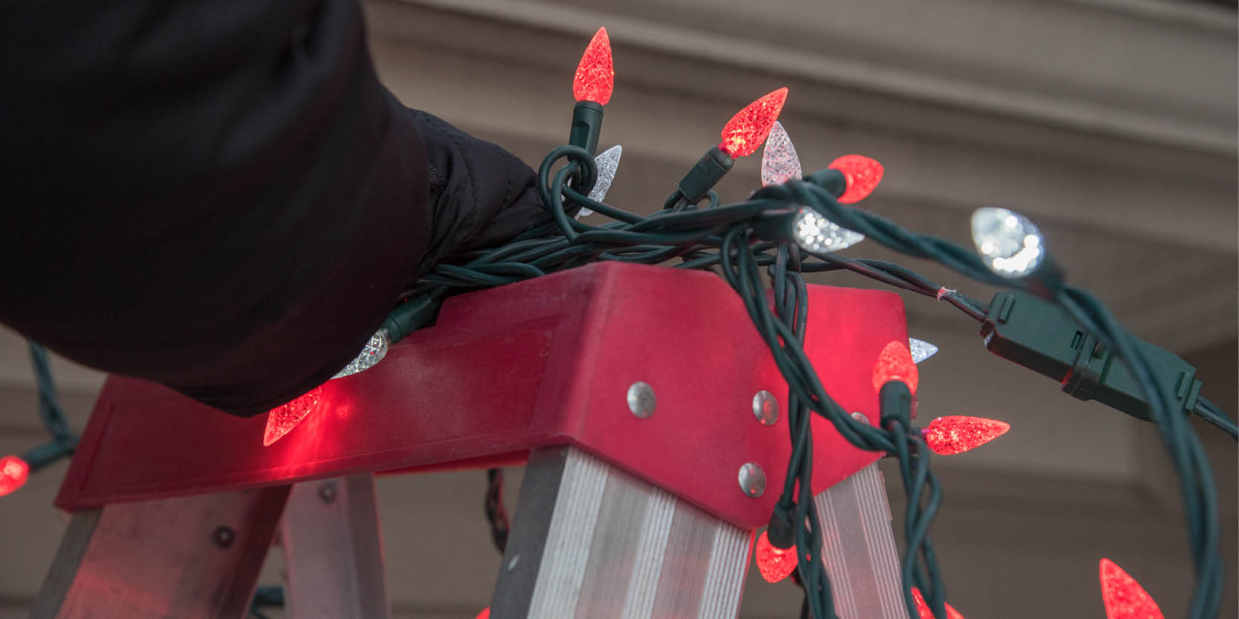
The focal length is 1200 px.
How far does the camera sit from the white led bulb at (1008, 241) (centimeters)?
30.1

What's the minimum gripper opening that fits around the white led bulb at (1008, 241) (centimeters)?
1.6

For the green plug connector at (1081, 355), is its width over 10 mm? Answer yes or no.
yes

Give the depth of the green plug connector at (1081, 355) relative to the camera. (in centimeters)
38.5

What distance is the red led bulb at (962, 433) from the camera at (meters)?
0.395

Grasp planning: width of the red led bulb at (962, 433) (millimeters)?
12

